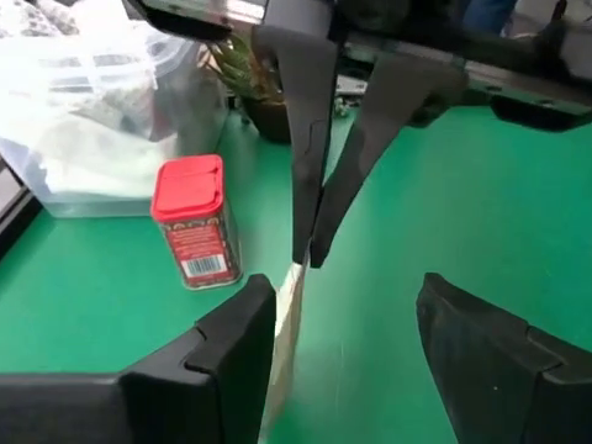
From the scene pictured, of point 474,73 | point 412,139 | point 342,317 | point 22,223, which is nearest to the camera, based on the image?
point 474,73

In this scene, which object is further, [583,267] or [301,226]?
[583,267]

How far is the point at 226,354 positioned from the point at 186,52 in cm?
31.0

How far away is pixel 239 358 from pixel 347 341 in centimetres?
22.6

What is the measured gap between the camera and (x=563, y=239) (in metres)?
0.333

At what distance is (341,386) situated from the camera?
0.848 feet

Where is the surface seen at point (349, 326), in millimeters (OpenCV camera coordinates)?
(39, 76, 290)

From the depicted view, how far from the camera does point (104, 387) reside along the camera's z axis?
3.5 centimetres

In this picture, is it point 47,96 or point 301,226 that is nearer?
point 301,226

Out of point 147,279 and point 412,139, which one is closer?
point 147,279

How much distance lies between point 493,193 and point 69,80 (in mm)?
373

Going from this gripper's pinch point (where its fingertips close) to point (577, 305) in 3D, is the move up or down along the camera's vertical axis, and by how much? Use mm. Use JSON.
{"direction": "down", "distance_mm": 41}

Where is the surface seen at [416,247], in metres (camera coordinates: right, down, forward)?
(0.103, 0.022, 0.340)

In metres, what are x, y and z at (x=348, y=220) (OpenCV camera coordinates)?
(0.049, -0.002, 0.371)

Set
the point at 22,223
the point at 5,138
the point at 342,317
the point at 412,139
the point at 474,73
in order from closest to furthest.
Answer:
the point at 474,73 < the point at 342,317 < the point at 5,138 < the point at 22,223 < the point at 412,139

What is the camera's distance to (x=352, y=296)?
0.309 metres

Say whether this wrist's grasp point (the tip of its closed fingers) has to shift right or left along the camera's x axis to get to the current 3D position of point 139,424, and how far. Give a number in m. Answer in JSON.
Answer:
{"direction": "left", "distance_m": 0.028}

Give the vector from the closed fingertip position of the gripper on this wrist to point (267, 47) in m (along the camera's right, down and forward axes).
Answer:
(-0.022, -0.074, 0.015)

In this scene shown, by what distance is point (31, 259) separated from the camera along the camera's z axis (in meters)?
0.366

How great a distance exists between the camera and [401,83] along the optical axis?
0.122m

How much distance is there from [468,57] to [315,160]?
0.059 meters

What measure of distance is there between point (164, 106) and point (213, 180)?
0.081 m

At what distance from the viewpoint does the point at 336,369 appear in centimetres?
26.7

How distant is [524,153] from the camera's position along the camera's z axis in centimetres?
42.4

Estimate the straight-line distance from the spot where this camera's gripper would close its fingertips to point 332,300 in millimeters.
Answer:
203

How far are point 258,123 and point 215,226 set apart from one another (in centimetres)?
21.5

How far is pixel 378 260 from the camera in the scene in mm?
333
